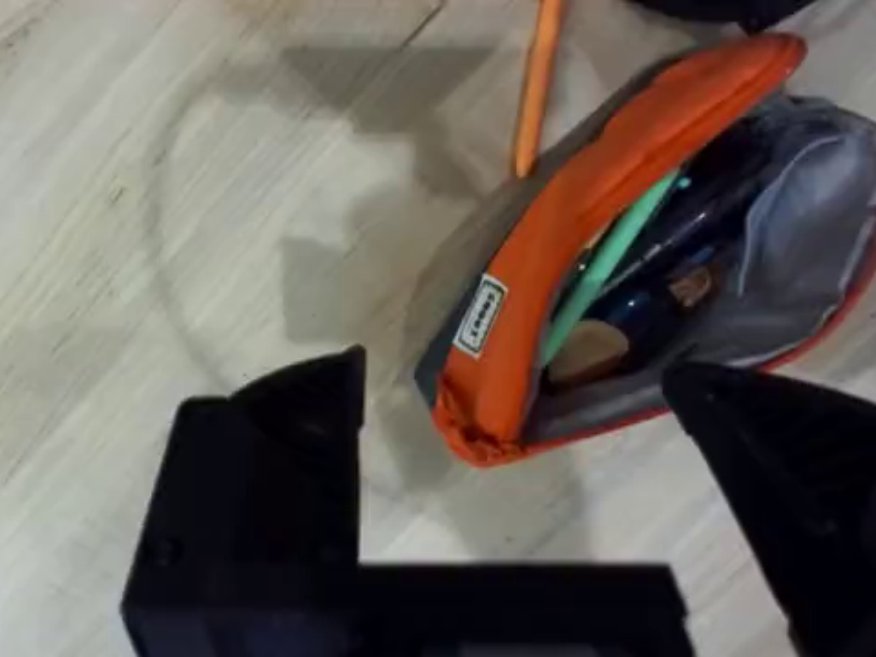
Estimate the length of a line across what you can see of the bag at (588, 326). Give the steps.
Real size ~ 22.2 cm
Endpoints: (449, 445), (844, 109)
Apparent size = sqrt((844 - 449)**2 + (445 - 109)**2) = 519 px
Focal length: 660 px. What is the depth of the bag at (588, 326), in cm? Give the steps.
Depth = focal length * real size / apparent size = 660 * 22.2 / 519 = 28.2 cm
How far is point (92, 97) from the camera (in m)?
0.331
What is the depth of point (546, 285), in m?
0.282
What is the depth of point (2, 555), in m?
0.386
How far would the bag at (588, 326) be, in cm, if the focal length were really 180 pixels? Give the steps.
Depth = focal length * real size / apparent size = 180 * 22.2 / 519 = 7.7 cm
